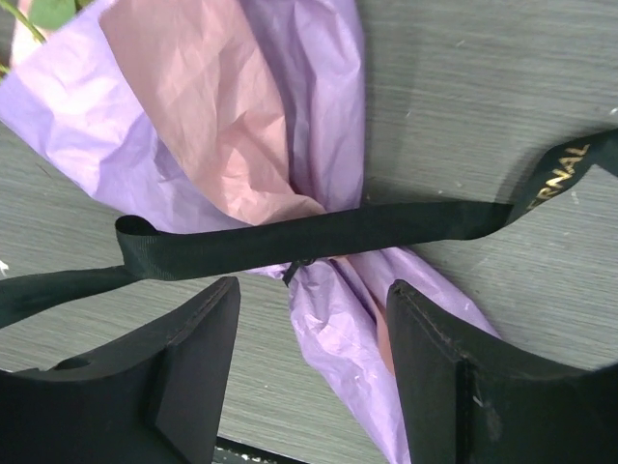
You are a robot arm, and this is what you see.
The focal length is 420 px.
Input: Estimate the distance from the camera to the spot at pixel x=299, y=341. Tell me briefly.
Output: Roughly 24.5 cm from the viewpoint.
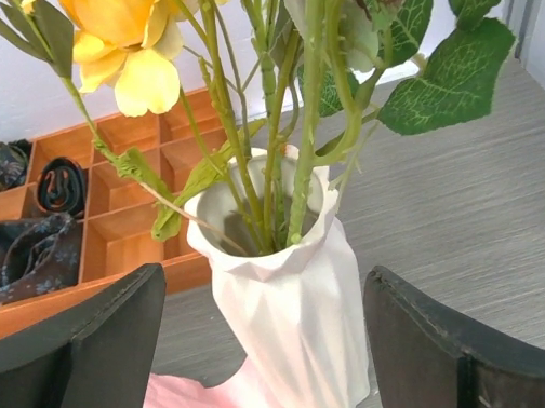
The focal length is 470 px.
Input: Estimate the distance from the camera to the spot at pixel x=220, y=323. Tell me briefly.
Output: Roughly 44.0 cm from the viewpoint.
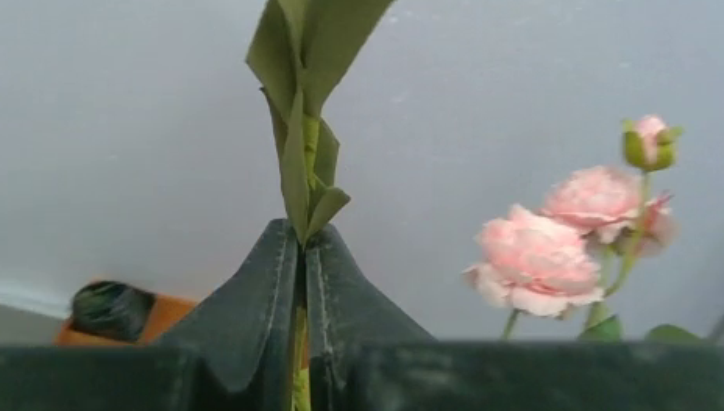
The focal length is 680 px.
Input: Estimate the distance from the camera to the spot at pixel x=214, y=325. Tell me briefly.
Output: Roughly 8.7 cm from the viewpoint.
